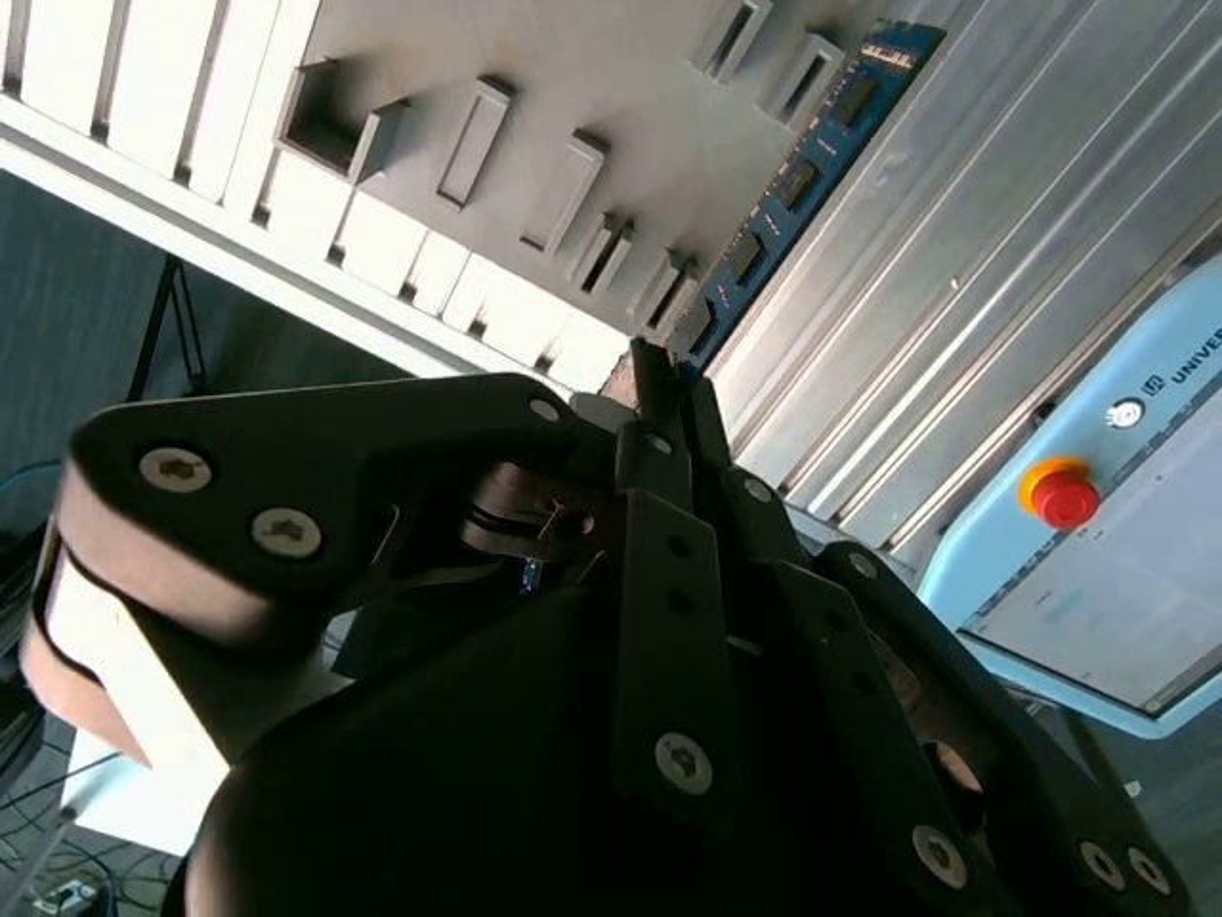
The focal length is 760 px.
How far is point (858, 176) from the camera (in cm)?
35.2
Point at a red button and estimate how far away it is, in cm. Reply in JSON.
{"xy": [1066, 497], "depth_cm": 37.5}
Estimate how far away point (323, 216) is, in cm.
37.5
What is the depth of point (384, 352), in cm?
40.9
